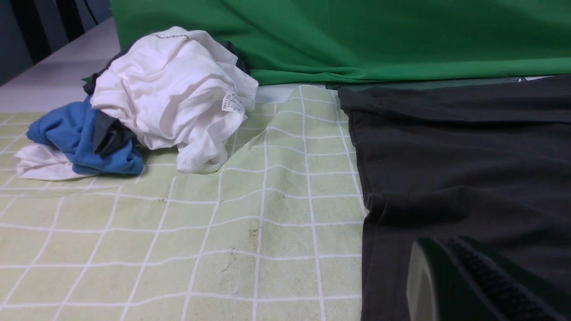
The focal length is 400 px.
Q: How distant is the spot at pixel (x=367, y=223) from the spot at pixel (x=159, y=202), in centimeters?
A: They're about 19.8 cm apart.
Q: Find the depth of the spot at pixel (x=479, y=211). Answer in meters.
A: The depth is 0.333 m.
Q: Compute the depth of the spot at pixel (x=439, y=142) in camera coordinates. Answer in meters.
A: Estimated at 0.439 m.
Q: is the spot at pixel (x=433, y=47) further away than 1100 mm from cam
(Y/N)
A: N
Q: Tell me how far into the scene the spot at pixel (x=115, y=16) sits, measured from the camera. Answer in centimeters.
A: Depth: 61.4 cm.
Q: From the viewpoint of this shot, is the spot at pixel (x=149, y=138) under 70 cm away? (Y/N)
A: Y
